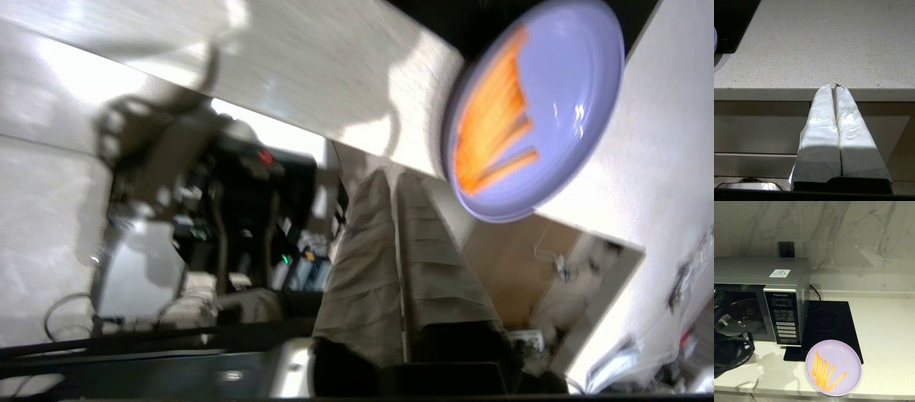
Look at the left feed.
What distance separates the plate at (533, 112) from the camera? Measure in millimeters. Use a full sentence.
The distance between the camera and the plate at (533, 112) comes out to 360 mm.
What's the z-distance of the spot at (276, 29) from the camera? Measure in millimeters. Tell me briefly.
The camera depth at the spot at (276, 29) is 238 mm.
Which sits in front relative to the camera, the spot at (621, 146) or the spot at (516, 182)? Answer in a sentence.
Of the spot at (621, 146) and the spot at (516, 182), the lower depth value goes to the spot at (516, 182).
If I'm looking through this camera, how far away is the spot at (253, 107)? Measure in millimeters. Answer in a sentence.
From the look of it, the spot at (253, 107) is 250 mm from the camera.
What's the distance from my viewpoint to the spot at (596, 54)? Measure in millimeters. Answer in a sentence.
Relative to the camera, the spot at (596, 54) sits at a depth of 342 mm.
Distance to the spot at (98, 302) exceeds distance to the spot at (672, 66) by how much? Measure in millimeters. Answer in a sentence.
The camera's distance to the spot at (98, 302) is greater than its distance to the spot at (672, 66) by 358 mm.
